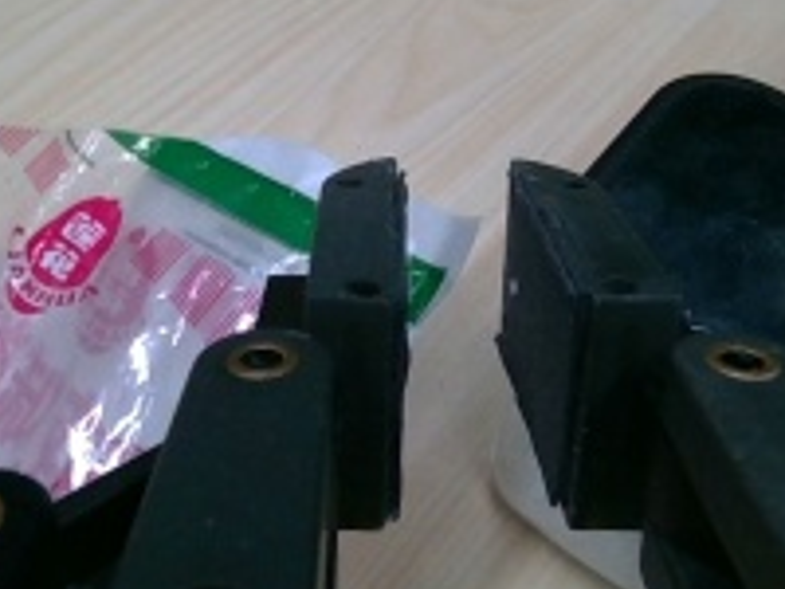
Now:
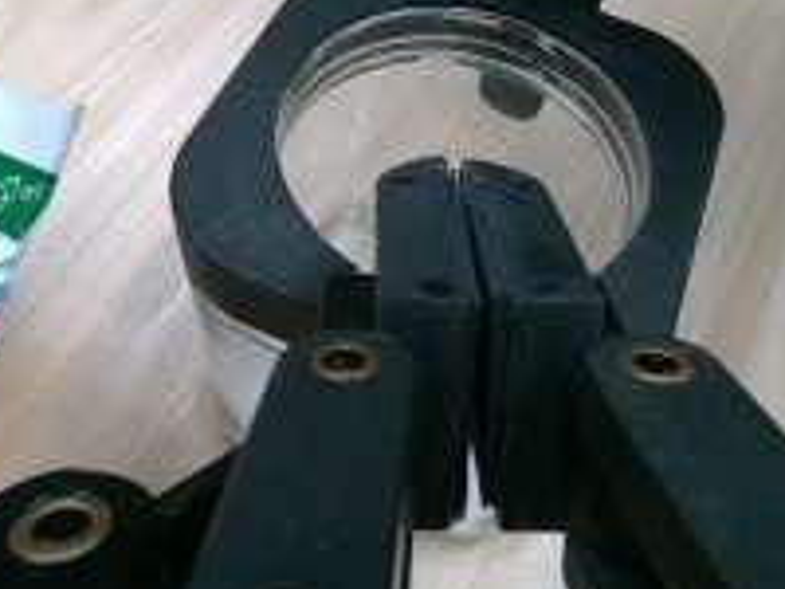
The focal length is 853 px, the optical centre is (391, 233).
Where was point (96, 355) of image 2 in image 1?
hidden
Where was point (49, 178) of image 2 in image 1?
[429, 269]
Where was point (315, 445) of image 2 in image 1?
on the gripper
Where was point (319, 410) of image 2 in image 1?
on the gripper
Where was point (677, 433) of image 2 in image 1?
on the gripper
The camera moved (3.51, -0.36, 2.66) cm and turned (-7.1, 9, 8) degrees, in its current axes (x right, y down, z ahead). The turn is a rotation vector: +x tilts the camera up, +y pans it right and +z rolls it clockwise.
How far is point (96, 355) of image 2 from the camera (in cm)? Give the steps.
In image 1: hidden, so can't triangulate
Depth by eye ≈ 18.9 cm
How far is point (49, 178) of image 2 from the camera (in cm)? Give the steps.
In image 1: (429, 269)
Lens distortion: small
Without the rotation = (429, 269) rotated by (7.1, -9, -8) degrees = (292, 167)
Shift in x = 292 − 49 = 243 px
Pixels from centre = 292 − 391 = -99 px
Depth = (focal length × move right − pixels from centre × move ahead) ÷ shift = (853 × 3.51 − (-99) × 2.66) ÷ 243 = (2994.03 − (-263.34)) ÷ 243 = 3257.37 ÷ 243 = 13.4 cm
